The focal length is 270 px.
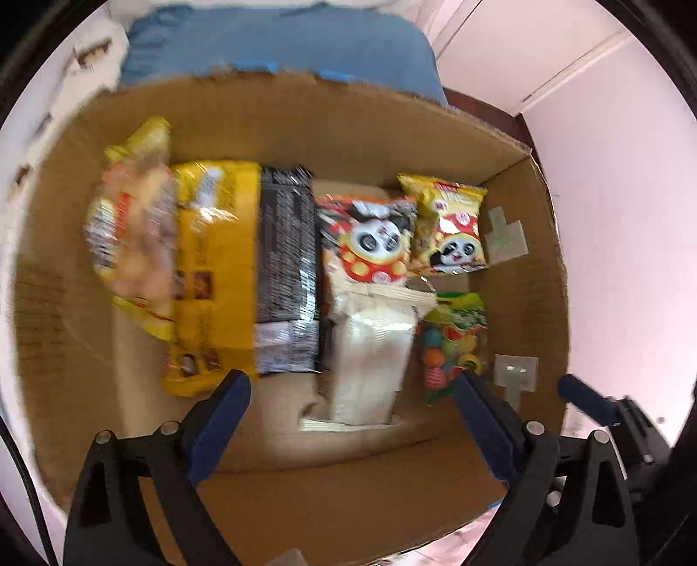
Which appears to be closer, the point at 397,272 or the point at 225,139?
the point at 225,139

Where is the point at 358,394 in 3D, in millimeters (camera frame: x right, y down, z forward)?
(5, 62, 160)

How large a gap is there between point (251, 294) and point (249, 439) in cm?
10.9

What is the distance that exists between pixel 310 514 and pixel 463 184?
27.6 cm

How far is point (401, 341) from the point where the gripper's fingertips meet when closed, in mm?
44

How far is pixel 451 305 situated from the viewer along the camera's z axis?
0.672 ft

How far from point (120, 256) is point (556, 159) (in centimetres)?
203.1

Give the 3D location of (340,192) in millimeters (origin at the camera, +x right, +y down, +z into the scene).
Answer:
(-7, -81, 202)

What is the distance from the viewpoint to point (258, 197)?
0.150 meters

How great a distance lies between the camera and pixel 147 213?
11.1 cm

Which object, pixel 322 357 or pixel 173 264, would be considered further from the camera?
pixel 322 357

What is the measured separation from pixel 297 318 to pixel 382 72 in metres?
0.861

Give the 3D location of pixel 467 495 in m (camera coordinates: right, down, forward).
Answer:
(0.074, 0.125, 0.121)

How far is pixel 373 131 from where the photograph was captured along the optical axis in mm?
144

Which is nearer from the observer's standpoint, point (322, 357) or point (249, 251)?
point (249, 251)

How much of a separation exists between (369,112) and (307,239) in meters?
0.087

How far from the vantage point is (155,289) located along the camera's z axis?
4.63 inches

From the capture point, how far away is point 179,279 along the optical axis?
13.1 centimetres

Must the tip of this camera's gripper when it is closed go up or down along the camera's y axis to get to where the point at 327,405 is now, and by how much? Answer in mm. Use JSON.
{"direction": "down", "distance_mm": 39}

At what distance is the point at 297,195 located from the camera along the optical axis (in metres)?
0.162

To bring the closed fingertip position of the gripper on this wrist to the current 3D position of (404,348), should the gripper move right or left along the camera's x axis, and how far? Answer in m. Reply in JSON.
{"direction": "right", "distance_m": 0.034}

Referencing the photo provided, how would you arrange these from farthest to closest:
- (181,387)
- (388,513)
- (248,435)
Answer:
1. (248,435)
2. (181,387)
3. (388,513)

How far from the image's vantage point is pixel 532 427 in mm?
63

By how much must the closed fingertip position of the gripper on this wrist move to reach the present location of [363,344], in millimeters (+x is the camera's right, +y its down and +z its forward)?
(8, -6, 26)

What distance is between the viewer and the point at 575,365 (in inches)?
47.80

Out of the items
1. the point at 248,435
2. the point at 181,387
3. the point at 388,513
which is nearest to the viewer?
the point at 388,513

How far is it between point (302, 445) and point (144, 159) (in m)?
0.212
